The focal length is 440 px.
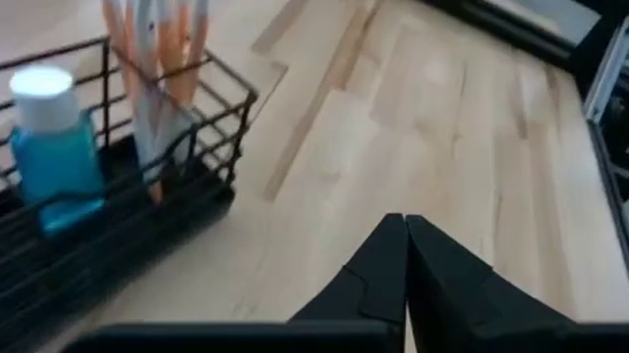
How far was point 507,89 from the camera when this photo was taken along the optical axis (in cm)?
52.1

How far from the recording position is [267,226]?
301 mm

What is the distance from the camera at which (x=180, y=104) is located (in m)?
0.238

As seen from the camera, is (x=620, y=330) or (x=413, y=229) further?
(x=413, y=229)

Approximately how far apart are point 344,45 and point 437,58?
12.5 centimetres

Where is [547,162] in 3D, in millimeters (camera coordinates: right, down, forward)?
(250, -14, 446)

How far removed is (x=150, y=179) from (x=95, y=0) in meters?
0.232

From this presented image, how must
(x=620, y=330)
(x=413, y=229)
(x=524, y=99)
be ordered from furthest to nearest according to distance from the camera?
1. (x=524, y=99)
2. (x=413, y=229)
3. (x=620, y=330)

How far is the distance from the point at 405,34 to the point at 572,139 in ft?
0.792

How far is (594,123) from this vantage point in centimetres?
53.1

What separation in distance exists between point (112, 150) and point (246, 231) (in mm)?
97

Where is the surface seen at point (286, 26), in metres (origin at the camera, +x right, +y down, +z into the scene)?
(-0.029, -0.159, 0.463)

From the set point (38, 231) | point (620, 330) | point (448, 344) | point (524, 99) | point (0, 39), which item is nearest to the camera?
point (620, 330)

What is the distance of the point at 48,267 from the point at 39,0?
25.9 cm

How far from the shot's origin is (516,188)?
403mm

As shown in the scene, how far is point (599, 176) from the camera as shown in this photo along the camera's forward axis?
46.2cm

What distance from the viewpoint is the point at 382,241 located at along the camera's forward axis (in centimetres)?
8.8

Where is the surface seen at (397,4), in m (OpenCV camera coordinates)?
(0.112, -0.235, 0.578)

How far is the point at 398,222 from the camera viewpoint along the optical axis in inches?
3.93

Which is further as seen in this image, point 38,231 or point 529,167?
point 529,167

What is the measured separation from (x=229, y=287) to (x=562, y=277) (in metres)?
0.267

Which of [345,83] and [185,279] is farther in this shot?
[345,83]

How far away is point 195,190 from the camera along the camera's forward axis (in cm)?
28.2
